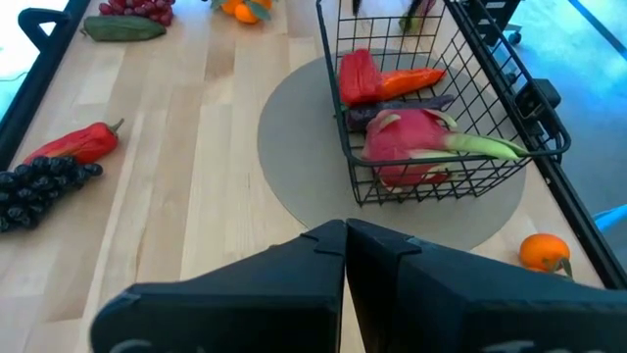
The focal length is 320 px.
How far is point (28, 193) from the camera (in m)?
0.347
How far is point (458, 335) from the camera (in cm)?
4.3
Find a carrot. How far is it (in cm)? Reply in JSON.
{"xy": [404, 81], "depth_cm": 47.0}
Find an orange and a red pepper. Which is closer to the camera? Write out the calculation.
Orange: at (545, 250), depth ≈ 33.2 cm
Red pepper: at (88, 143), depth ≈ 40.1 cm
Compare the depths: 33.2 < 40.1
Answer: orange
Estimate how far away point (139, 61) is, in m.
0.523
